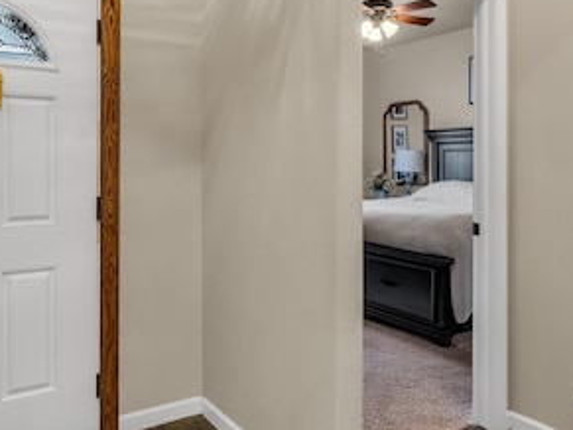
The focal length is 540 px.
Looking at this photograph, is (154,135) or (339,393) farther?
(154,135)

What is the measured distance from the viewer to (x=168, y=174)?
8.67 ft

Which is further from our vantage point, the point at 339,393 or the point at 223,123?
the point at 223,123

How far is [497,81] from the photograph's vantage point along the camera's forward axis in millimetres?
2457

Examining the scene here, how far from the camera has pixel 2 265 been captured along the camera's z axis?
2.27m

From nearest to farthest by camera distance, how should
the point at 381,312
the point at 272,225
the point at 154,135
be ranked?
the point at 272,225, the point at 154,135, the point at 381,312

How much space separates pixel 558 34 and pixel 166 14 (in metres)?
1.79

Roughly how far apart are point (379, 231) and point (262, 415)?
2209 millimetres

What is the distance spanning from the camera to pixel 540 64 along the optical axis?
2383mm

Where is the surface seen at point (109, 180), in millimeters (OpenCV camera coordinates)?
(-804, -163, 2458)

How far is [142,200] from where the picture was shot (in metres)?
2.58

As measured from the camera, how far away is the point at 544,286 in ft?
8.09

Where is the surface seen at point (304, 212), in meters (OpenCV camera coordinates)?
(0.06, -0.02, 1.98)

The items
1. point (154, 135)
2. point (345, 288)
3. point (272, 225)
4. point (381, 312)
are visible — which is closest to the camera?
point (345, 288)

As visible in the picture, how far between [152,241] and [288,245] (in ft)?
2.78

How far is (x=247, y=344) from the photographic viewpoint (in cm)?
240

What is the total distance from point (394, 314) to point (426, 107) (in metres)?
3.57

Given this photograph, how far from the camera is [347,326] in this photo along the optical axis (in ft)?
6.11

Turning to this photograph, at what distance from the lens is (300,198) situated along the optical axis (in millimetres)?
1998

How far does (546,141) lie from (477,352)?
1.03 meters

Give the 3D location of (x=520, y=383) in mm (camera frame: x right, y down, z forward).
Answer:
(1078, 765, 2578)

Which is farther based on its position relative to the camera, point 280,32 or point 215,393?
point 215,393

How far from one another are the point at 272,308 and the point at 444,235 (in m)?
1.96
